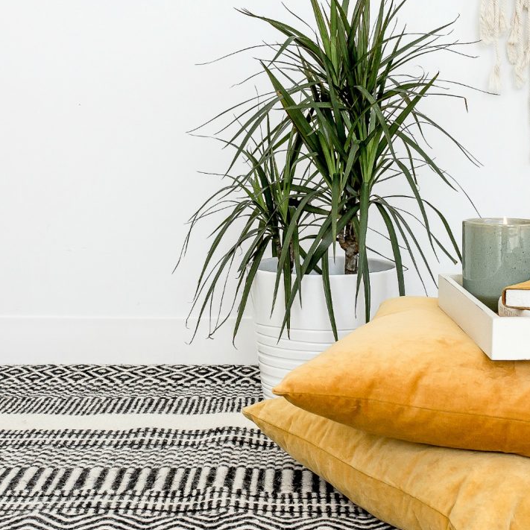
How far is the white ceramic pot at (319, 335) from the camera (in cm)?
133.5
